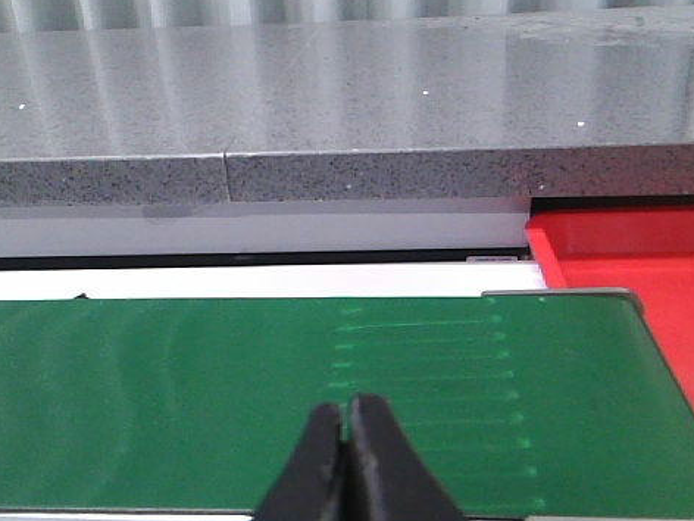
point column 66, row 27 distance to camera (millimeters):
1061
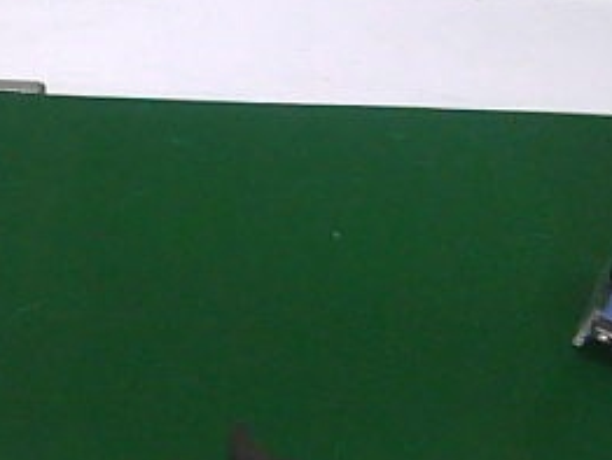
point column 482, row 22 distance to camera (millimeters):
533
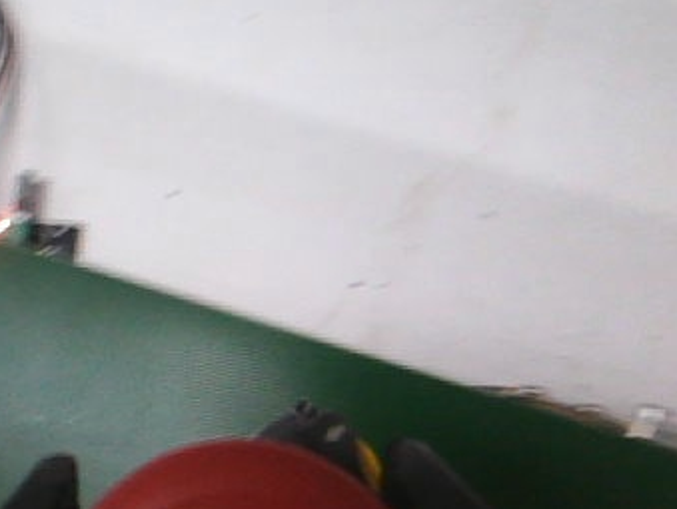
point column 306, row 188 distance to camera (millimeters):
324
